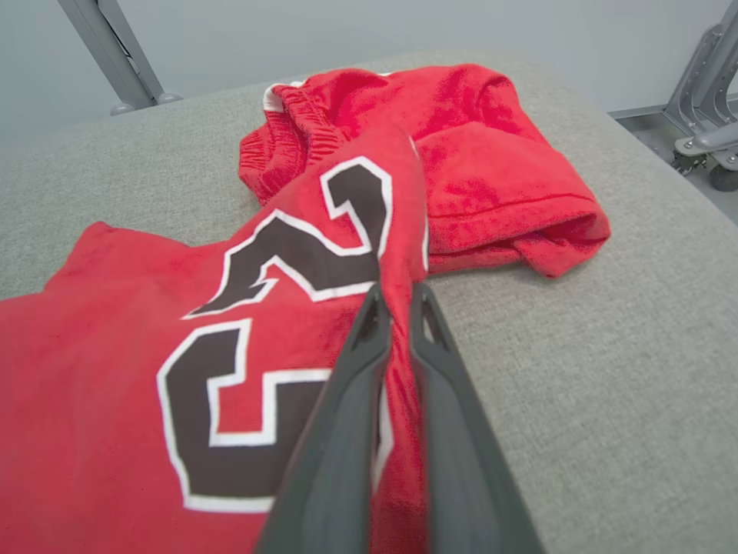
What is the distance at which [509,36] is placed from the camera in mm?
597

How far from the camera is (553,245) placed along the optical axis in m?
0.17

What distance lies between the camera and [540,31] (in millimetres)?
597

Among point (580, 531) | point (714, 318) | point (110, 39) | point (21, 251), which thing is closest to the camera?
point (580, 531)

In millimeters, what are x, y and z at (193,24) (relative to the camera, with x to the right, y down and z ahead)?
(-238, -343, 523)

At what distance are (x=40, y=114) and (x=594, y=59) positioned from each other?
2.976ft

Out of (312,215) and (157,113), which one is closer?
(312,215)

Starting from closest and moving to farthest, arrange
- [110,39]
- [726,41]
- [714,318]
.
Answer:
1. [714,318]
2. [110,39]
3. [726,41]

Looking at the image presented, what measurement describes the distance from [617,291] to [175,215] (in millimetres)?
241

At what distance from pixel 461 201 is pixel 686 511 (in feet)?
0.47

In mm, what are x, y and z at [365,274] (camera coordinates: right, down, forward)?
(-1, -1, 112)

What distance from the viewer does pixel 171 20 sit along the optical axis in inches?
20.27

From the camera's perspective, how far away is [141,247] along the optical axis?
0.19 meters

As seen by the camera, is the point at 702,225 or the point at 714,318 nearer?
the point at 714,318

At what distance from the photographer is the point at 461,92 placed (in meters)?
0.22

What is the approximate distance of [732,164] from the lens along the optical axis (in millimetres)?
590

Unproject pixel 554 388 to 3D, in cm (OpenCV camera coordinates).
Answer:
(7.6, 4.6, 14.8)

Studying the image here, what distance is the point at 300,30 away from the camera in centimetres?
55.0

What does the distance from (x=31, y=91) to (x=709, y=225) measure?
78.4 cm

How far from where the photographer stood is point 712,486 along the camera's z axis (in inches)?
4.72

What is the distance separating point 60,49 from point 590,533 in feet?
2.41

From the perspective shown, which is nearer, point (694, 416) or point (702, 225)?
point (694, 416)
